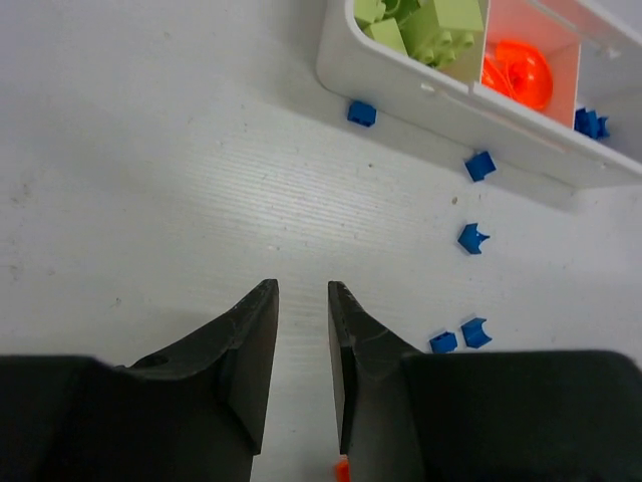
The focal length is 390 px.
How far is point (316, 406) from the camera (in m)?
0.226
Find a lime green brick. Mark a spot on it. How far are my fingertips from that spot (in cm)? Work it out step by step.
Where the fingertips would meet: pixel (307, 289), depth ≈ 14.9 cm
Lime green brick: pixel (444, 27), depth ≈ 20.8 cm
Forward = object depth - fingertip depth = 20.8 - 14.9 = 5.9 cm
Right of the fingertips ≈ 7.1 cm
Down from the fingertips ≈ -13.3 cm
Distance = √(forward² + right² + down²) = √(5.9² + 7.1² + (-13.3)²) = 16.2 cm
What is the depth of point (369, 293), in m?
0.244
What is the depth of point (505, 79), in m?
0.271
